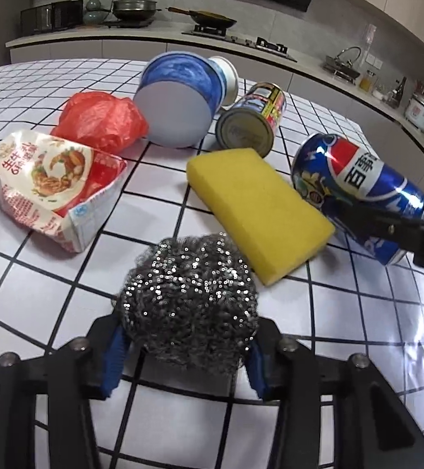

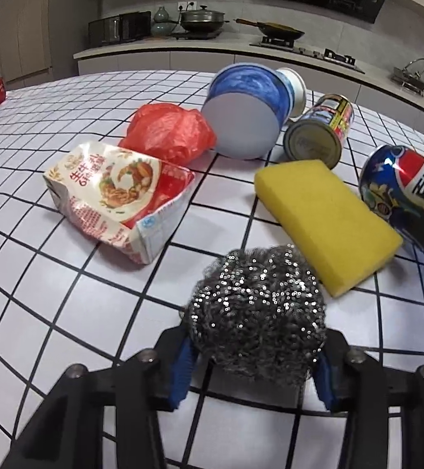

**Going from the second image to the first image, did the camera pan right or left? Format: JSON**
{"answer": "right"}

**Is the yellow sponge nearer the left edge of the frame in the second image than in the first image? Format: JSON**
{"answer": "no"}

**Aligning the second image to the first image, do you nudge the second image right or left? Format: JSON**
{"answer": "left"}

